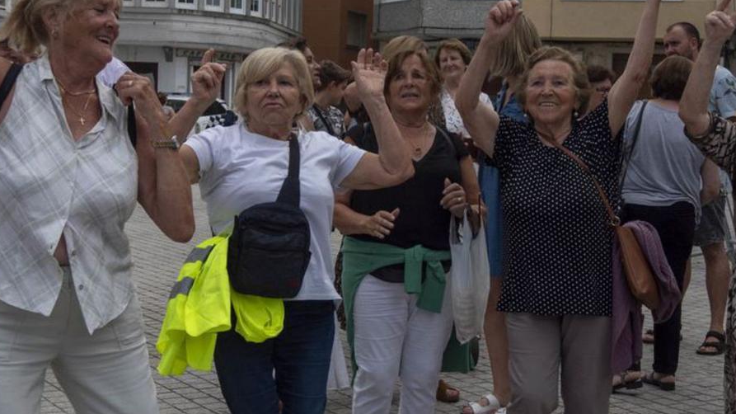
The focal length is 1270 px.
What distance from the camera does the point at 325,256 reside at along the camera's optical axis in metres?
5.00

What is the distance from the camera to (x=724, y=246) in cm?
928

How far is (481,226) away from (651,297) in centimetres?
119

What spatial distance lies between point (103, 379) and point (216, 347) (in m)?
0.86

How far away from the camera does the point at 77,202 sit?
3958mm

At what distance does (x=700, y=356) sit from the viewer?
9192 millimetres

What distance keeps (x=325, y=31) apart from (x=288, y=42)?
5067 centimetres

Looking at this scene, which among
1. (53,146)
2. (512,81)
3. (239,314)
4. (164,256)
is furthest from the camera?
(164,256)

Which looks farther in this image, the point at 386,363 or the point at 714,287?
the point at 714,287

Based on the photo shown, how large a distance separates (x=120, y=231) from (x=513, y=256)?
176 cm

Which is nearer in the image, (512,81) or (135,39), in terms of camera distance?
(512,81)

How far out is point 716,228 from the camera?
29.7 ft

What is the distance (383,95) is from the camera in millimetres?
5485

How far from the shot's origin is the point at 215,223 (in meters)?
5.04

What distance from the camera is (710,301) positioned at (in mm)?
9223

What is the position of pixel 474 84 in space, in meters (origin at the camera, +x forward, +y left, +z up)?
(5.22, -0.44, 0.50)

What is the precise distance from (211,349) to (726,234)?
5953 mm

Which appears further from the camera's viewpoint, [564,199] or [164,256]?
[164,256]

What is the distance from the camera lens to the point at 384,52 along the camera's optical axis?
241 inches

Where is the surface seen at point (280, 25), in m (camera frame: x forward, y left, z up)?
(56.04, 3.84, 7.95)

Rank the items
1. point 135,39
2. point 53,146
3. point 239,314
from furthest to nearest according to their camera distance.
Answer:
point 135,39, point 239,314, point 53,146

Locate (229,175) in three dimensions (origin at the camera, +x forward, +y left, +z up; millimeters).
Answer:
(4950, 537, 123)

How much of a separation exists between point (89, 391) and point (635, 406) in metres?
4.38
